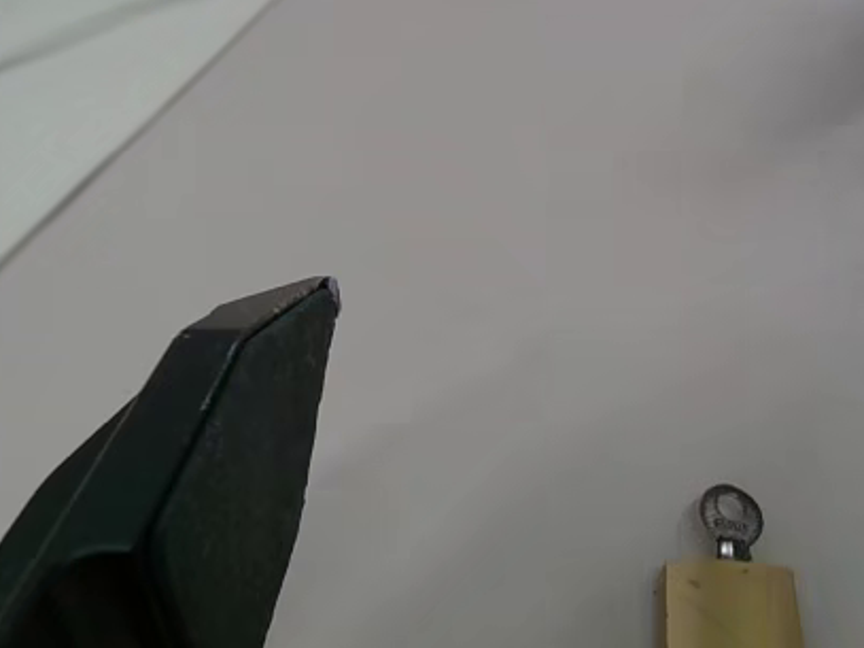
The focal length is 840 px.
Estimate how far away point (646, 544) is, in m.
0.152
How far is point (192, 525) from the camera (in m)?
0.063
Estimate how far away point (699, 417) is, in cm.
16.8
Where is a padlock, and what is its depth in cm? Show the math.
Position in the image: (727, 608)
Edge pixels: (661, 619), (799, 619)
Size in the image = 799 - 661 = 138 px
Real size ≈ 2.3 cm
Depth = focal length · real size / size in the image = 840 · 2.3 / 138 = 14.0 cm
